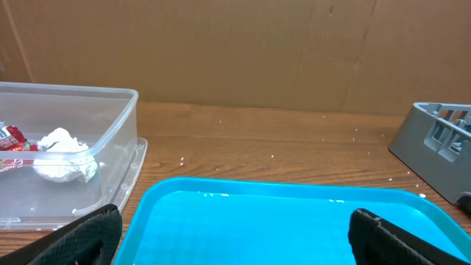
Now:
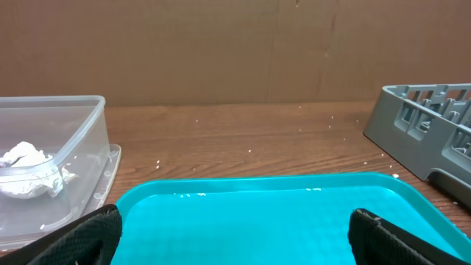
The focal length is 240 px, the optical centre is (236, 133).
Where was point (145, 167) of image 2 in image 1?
[169, 163]
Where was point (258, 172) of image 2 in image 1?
[280, 178]
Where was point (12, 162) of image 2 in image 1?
[49, 146]
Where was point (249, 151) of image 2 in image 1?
[272, 156]
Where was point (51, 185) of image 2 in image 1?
[84, 172]
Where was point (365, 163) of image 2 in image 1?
[390, 180]
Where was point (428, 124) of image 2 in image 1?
[459, 145]
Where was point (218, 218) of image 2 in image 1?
[240, 221]
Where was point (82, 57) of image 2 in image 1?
[116, 51]
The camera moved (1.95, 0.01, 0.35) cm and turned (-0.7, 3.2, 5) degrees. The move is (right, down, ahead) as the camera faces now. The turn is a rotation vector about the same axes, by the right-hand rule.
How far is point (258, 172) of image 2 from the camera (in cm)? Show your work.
Match in image 1: (280, 178)
Lens distortion: small
Corrected for the turn = (280, 178) rotated by (0.7, -3.2, -5) degrees = (270, 171)
Disparity in x = 270 - 258 = 12 px
Pixels from centre = 270 - 236 = 34 px
Depth = (focal length * move right - pixels from centre * move ahead) / disparity = (240 * 1.95 - 34 * 0.35) / 12 = (468 - 11.9) / 12 = 456.1 / 12 = 38.0 cm
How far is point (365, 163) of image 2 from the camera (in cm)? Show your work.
Match in image 1: (390, 180)
Lens distortion: small
Corrected for the turn = (390, 180) rotated by (0.7, -3.2, -5) degrees = (375, 163)
Disparity in x = 375 - 365 = 10 px
Pixels from centre = 375 - 236 = 139 px
Depth = (focal length * move right - pixels from centre * move ahead) / disparity = (240 * 1.95 - 139 * 0.35) / 10 = (468 - 48.65) / 10 = 419.35 / 10 = 41.9 cm
